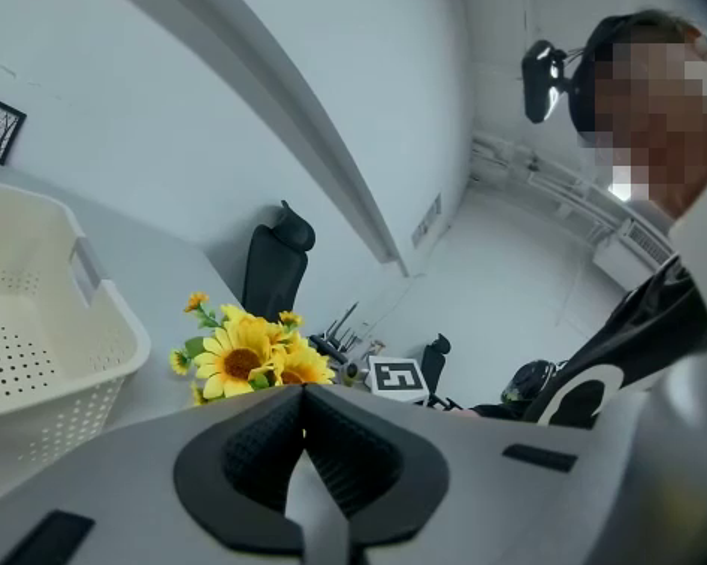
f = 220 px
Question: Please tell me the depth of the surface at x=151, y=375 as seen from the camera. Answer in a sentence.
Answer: That's 21.1 cm.

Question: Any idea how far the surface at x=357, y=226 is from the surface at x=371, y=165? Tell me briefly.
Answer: Approximately 53.3 cm.

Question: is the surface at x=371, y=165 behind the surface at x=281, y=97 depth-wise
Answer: yep

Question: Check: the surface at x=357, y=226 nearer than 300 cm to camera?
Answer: yep

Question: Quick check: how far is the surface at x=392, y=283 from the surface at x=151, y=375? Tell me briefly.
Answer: Just about 265.0 cm.

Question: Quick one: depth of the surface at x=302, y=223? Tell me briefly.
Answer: 103.3 cm.

